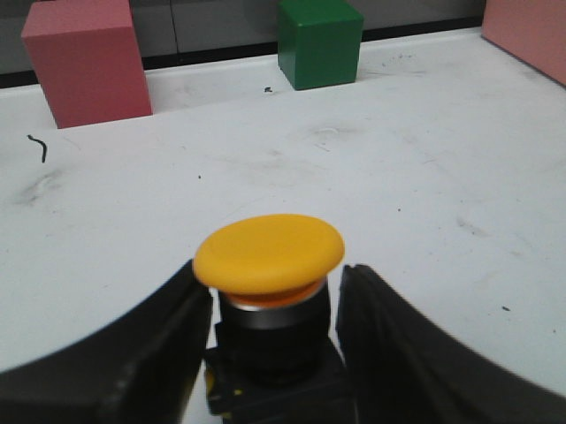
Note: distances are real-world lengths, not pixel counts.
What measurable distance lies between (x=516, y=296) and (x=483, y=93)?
0.600ft

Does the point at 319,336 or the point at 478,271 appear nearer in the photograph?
the point at 319,336

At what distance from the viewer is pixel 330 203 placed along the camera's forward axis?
0.23 m

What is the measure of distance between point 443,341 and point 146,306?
5.9 centimetres

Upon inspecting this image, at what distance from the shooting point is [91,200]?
22.8 centimetres

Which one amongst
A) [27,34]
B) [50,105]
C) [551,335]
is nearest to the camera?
[551,335]

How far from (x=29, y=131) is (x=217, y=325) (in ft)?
0.77

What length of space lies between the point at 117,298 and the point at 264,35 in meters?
0.25

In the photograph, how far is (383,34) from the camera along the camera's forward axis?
15.42 inches

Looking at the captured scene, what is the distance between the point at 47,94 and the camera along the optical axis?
262 millimetres

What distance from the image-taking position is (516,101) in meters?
0.31

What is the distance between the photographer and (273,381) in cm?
10.3

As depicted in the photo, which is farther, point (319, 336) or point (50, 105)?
point (50, 105)

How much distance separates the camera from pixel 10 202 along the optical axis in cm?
22.6

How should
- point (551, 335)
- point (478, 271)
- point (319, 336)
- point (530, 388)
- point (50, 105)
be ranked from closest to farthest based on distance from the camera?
point (530, 388), point (319, 336), point (551, 335), point (478, 271), point (50, 105)

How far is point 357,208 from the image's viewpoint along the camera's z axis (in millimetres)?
224

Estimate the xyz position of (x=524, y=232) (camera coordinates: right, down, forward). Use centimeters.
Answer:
(11.7, 2.0, 21.2)

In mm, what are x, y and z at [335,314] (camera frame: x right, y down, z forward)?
(21, 49, 177)

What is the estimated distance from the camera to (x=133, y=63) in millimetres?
265

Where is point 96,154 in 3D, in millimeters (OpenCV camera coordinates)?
(-111, -23, 259)

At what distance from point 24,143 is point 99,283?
5.15 inches

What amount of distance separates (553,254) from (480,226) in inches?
1.28

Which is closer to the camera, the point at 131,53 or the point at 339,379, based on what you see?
the point at 339,379
